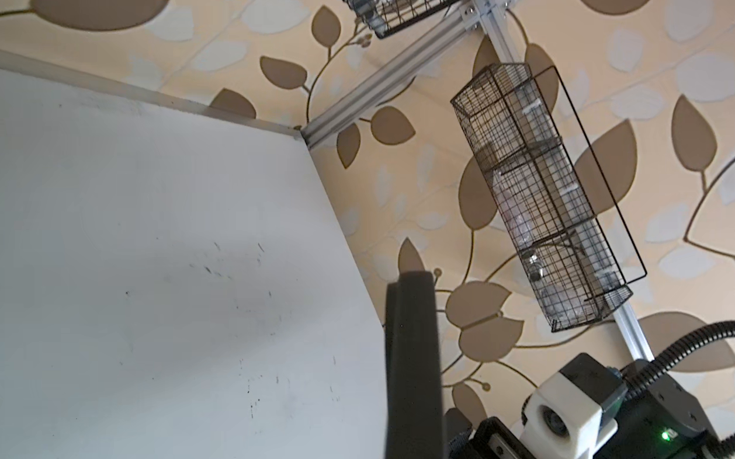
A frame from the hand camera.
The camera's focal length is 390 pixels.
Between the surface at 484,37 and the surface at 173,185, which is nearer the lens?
the surface at 173,185
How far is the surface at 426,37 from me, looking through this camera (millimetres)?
730 millimetres
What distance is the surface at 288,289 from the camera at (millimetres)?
594 millimetres
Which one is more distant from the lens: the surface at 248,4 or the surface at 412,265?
the surface at 412,265
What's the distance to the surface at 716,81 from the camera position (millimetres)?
540 millimetres
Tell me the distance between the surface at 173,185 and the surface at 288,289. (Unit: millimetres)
195 millimetres
